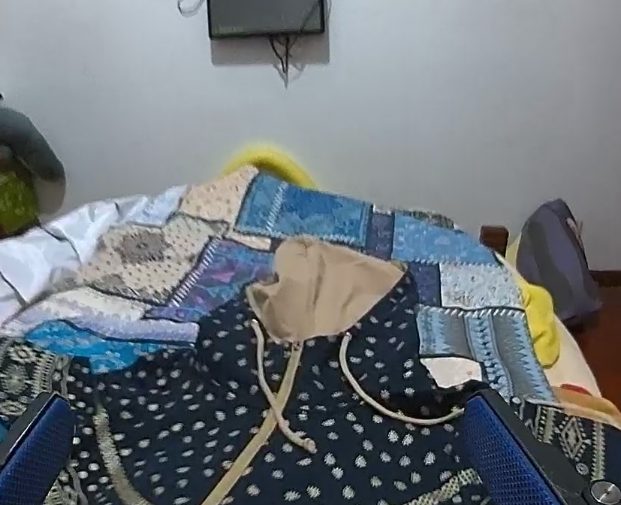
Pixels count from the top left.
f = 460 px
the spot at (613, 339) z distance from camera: 1.43 metres
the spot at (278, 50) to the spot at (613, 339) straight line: 1.61 metres
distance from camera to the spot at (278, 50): 1.52 metres
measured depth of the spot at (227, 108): 1.62 metres
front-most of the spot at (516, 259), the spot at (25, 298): the spot at (25, 298)
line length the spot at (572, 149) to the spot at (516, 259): 0.50 metres
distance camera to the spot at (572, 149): 1.57 metres
